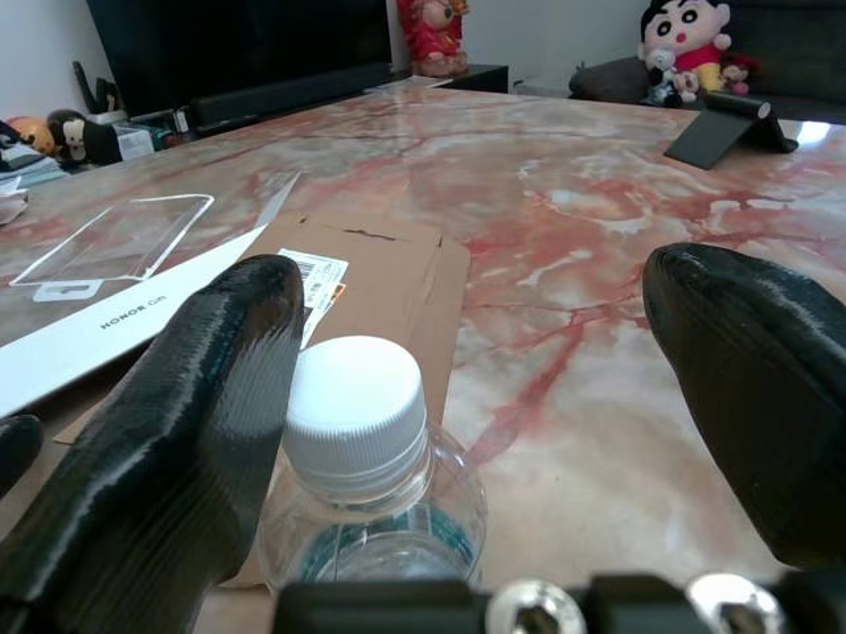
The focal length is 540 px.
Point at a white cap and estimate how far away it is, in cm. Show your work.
Pixel: (356, 404)
Edges: (355, 336), (355, 503)
Size in pixels = 503 − 336 = 167 px
Physical size ≈ 3.1 cm
Depth = focal length × physical size / size in pixels = 540 × 3.1 / 167 = 10.0 cm
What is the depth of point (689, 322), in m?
0.081
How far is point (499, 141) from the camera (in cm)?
66.7
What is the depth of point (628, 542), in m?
0.207
